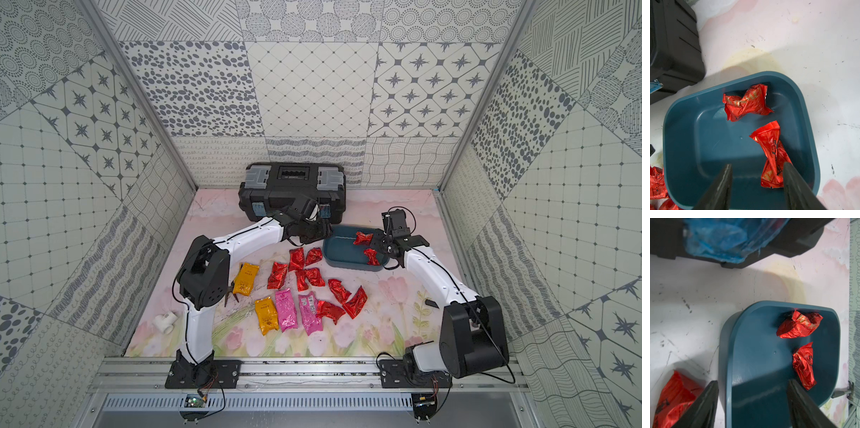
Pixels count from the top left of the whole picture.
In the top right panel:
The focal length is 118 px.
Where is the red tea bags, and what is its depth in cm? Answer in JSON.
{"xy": [748, 102], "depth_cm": 17.6}
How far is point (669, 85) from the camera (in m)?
0.251
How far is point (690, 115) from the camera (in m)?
0.254
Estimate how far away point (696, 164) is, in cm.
24.9
